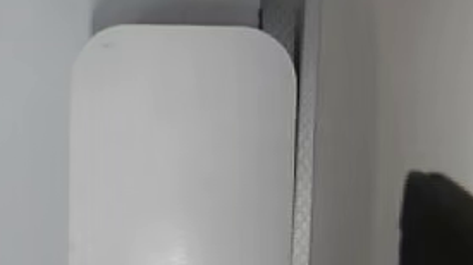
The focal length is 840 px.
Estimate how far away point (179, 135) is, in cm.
24.1
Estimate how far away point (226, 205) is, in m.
0.241
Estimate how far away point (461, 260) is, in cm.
9.7
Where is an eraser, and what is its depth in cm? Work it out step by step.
Pixel: (183, 262)
Opposite edges: (69, 254), (289, 254)
Apparent span = 289 - 69 = 220 px
Physical span: about 6.4 cm
Depth = focal length * physical span / apparent span = 840 * 6.4 / 220 = 24.4 cm
